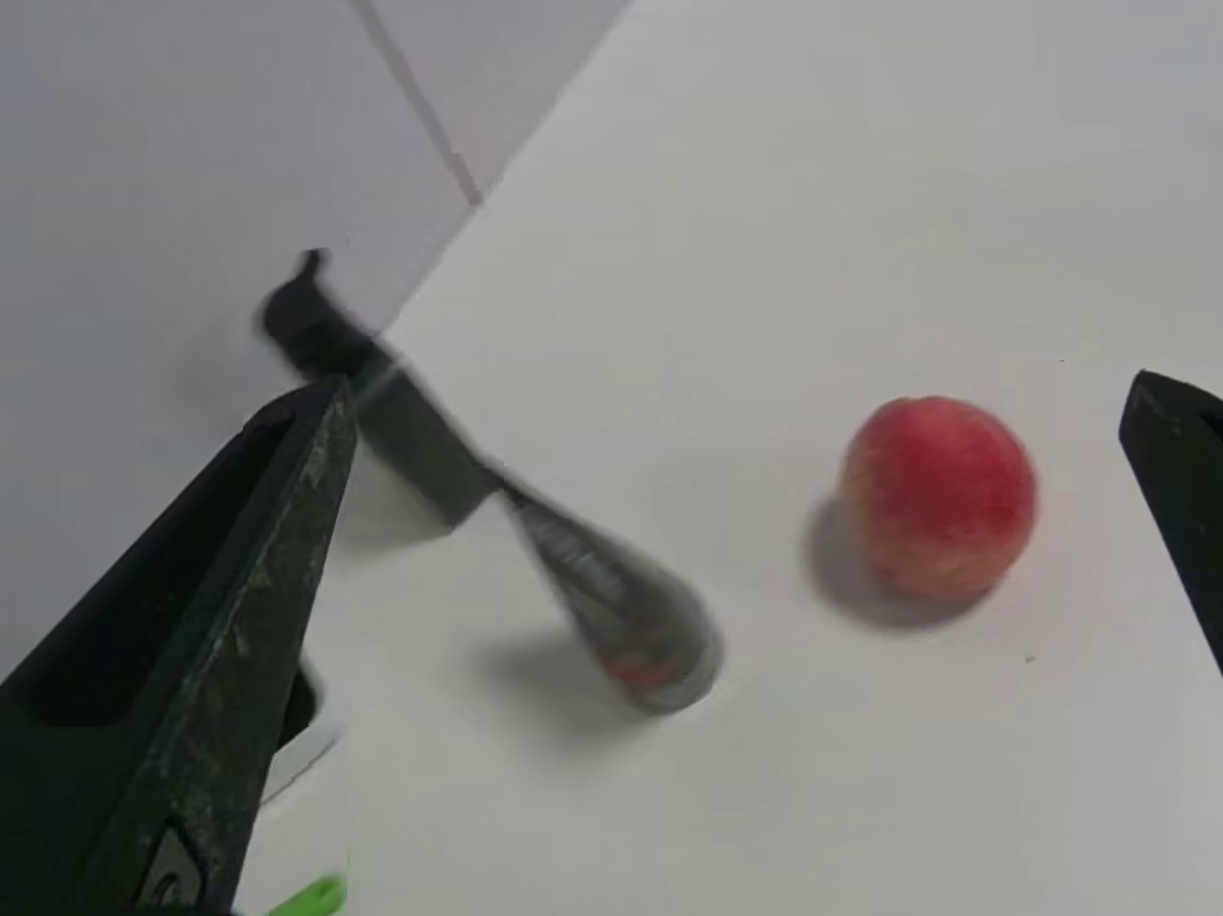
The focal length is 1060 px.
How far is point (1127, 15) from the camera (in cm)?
56.1
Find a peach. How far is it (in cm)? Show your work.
Pixel: (936, 494)
Opposite edges: (918, 600), (958, 399)
Size in the image = √((958 - 918)² + (600 - 399)²) = 205 px
Actual size ≈ 7.8 cm
Depth = focal length · actual size / size in the image = 1060 · 7.8 / 205 = 40.3 cm
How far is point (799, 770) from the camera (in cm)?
40.2
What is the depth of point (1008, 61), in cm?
56.9
